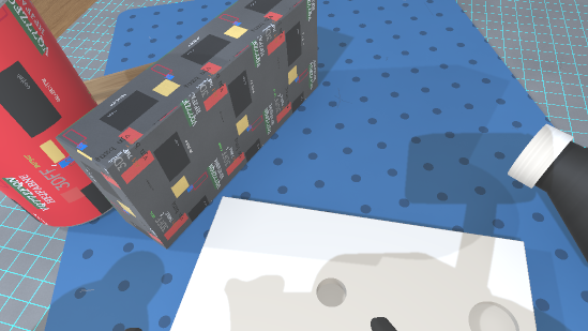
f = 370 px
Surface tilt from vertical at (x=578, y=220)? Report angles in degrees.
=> About 3°.
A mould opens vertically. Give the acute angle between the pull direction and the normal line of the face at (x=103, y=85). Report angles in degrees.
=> About 88°.
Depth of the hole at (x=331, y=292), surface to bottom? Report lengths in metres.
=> About 0.007 m.
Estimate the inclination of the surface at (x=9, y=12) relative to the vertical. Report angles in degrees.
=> About 0°.
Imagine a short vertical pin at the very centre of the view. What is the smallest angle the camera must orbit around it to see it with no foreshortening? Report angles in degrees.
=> About 51°.
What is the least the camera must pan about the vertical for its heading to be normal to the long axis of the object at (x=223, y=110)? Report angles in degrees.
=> About 56°.
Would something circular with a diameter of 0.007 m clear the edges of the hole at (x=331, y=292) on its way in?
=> Yes.
